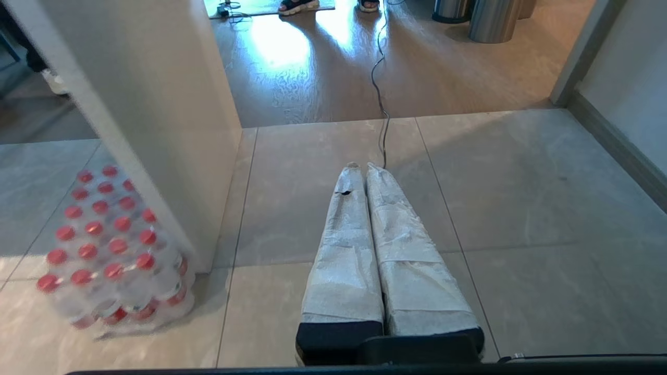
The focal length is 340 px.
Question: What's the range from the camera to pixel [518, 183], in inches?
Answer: Its depth is about 41.4 in.

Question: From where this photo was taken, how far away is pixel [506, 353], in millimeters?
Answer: Estimated at 723 mm.

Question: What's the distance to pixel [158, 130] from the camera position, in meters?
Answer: The camera is 0.666 m from pixel [158, 130].

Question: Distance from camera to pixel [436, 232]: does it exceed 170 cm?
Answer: Nope.

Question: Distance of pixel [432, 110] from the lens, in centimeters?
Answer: About 134.3 cm.

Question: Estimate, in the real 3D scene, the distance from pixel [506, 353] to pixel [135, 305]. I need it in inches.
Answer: I get 31.5 in.

